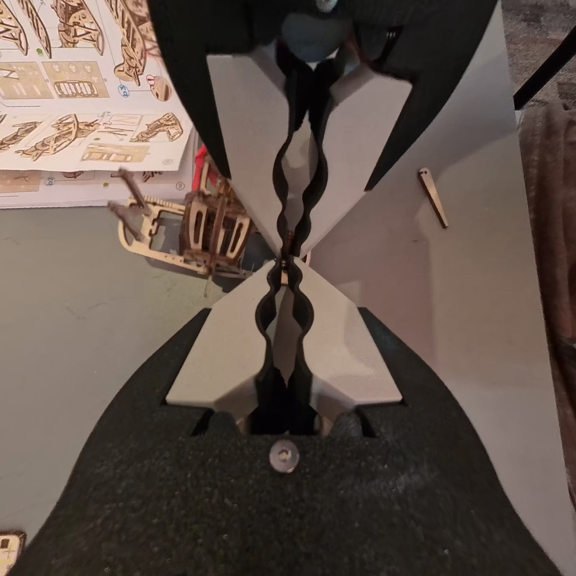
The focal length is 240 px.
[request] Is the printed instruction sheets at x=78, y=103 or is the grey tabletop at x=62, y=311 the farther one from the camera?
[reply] Between the printed instruction sheets at x=78, y=103 and the grey tabletop at x=62, y=311, the greater distance from the camera belongs to the printed instruction sheets.
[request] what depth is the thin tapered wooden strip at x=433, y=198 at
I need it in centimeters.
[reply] In camera coordinates, the thin tapered wooden strip at x=433, y=198 has a depth of 19 cm.
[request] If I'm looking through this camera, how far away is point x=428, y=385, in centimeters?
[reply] The distance between the lens and point x=428, y=385 is 7 cm.
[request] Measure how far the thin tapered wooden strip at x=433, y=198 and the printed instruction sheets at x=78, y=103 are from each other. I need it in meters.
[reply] Measured in 3D, the distance from the thin tapered wooden strip at x=433, y=198 to the printed instruction sheets at x=78, y=103 is 0.30 m.
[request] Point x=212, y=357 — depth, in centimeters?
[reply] In camera coordinates, point x=212, y=357 has a depth of 8 cm.
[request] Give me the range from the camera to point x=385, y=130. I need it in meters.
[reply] The distance from the camera to point x=385, y=130 is 0.09 m.
